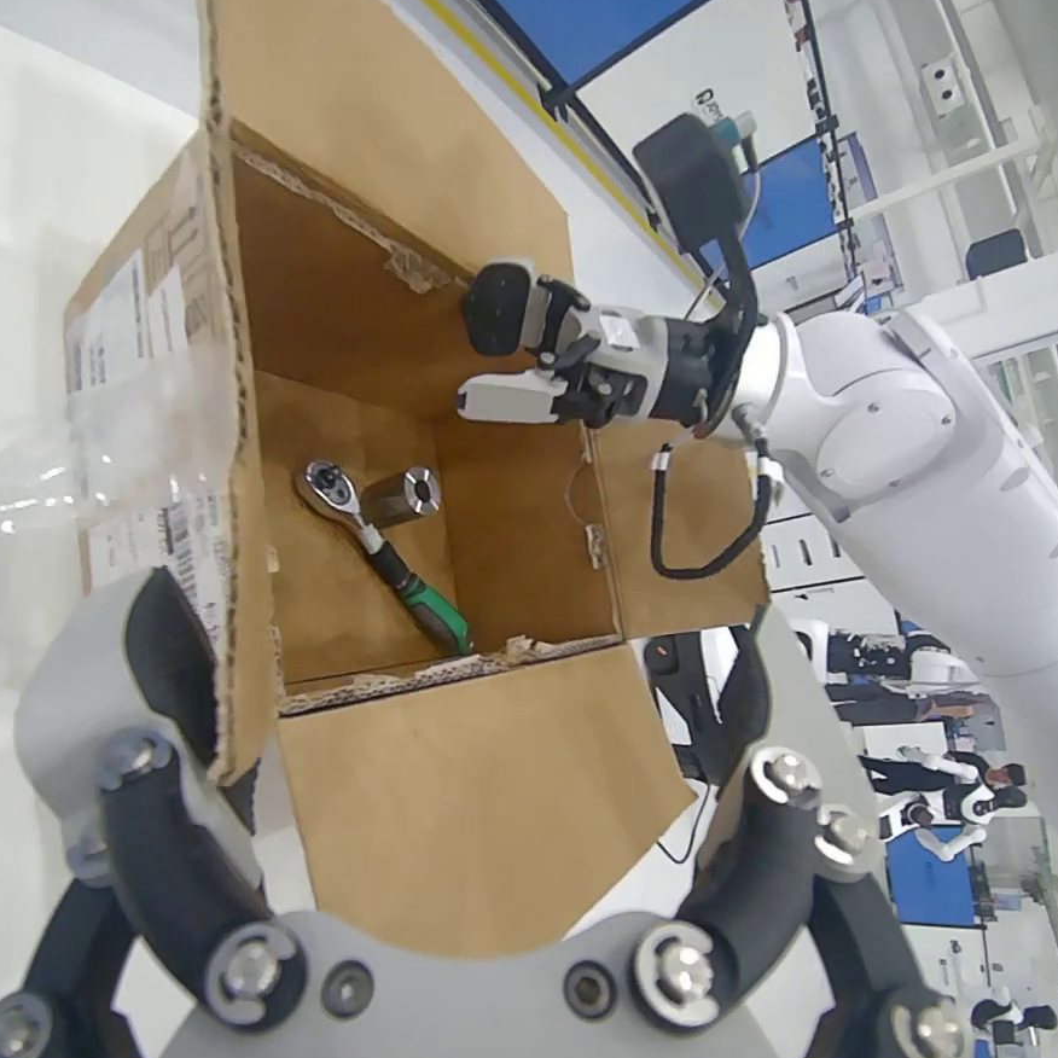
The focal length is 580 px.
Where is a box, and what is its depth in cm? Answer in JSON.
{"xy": [471, 802], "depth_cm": 25.3}
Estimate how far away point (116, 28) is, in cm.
95.6
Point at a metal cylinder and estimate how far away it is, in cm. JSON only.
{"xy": [406, 496], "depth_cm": 42.6}
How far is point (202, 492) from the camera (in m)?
0.22
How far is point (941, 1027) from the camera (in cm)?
6.1
